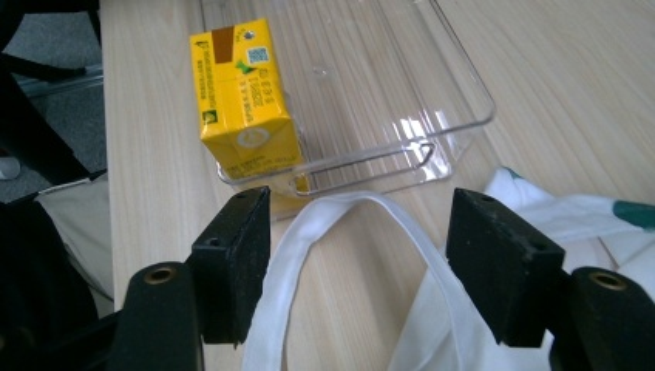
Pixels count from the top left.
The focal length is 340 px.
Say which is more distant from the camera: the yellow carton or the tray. the tray
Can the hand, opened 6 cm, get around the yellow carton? yes
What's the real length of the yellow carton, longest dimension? 7.4 cm
